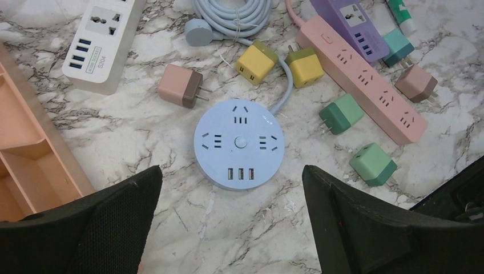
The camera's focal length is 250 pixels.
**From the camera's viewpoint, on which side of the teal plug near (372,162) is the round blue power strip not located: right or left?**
right

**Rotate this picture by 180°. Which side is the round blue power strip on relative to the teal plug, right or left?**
right

